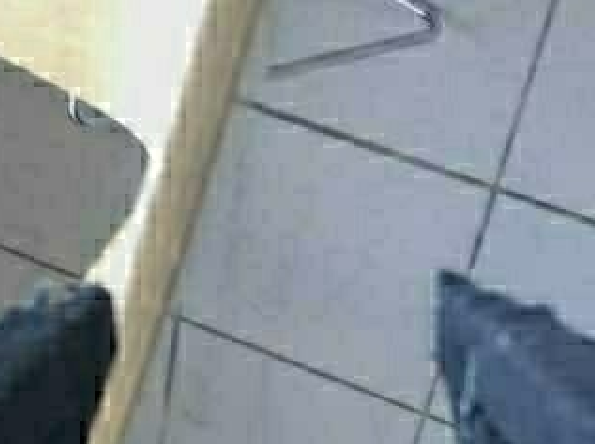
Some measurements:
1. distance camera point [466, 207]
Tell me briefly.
Approximately 44.0 inches.
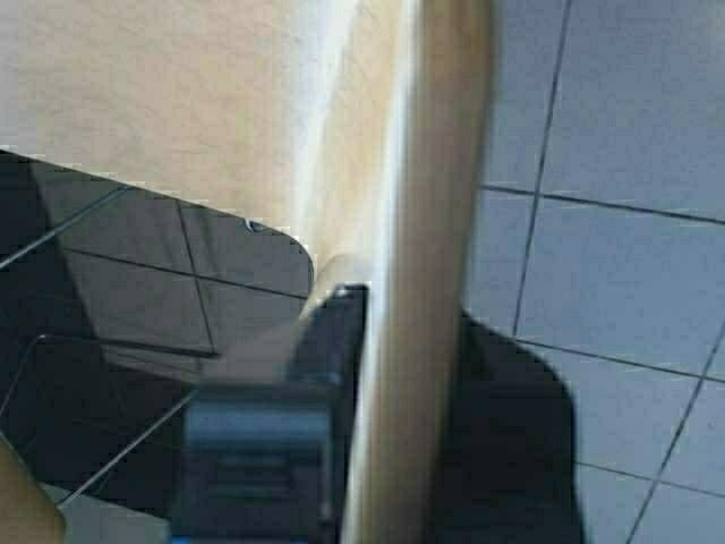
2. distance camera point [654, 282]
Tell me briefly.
Approximately 40.2 inches.
